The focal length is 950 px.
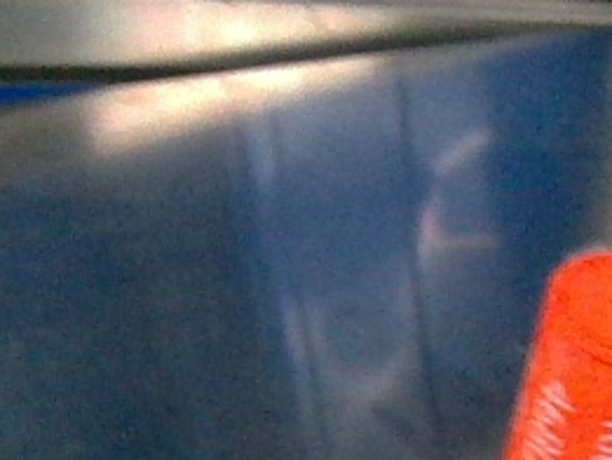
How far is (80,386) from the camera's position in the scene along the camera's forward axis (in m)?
0.35

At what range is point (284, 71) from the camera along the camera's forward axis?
573mm

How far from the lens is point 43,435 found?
0.33m

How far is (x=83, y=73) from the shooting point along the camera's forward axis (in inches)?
21.62

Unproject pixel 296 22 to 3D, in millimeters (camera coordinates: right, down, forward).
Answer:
(-6, -119, 570)

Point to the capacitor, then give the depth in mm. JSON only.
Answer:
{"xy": [608, 404], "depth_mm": 244}

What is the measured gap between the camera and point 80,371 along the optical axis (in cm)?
35.7

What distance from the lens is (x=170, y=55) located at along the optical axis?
547 millimetres

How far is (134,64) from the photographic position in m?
0.54

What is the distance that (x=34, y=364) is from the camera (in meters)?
0.36
